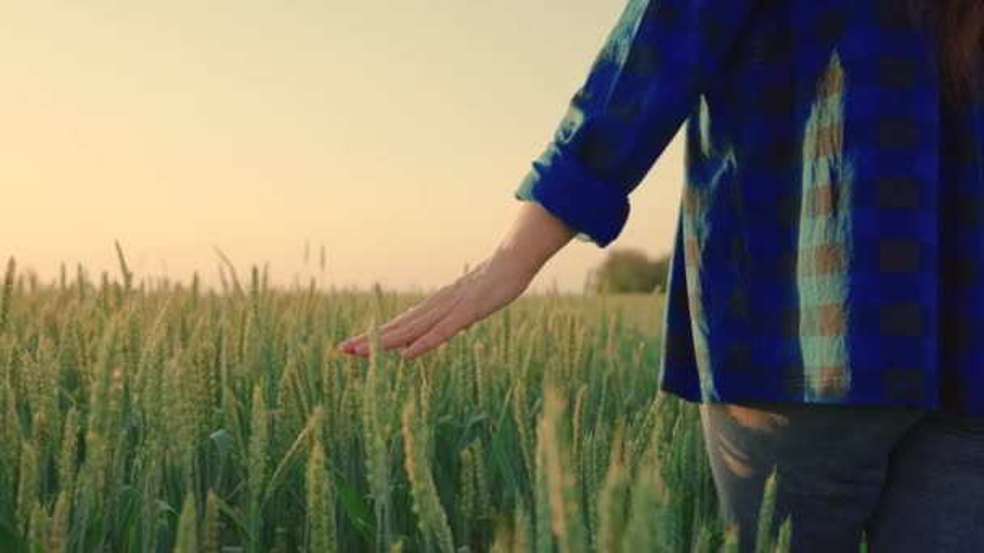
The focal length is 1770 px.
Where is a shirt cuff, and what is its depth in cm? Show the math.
Position in the image: (575, 196)
Opposite edges: (533, 167), (620, 228)
Size in the image = sqrt((620 - 533)**2 + (228 - 167)**2) = 106 px
Physical size ~ 12.0 cm
Depth = focal length * physical size / size in the image = 1770 * 12.0 / 106 = 200.4 cm
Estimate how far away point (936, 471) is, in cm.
197.5
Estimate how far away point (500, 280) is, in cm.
196.5
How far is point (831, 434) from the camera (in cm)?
194.9
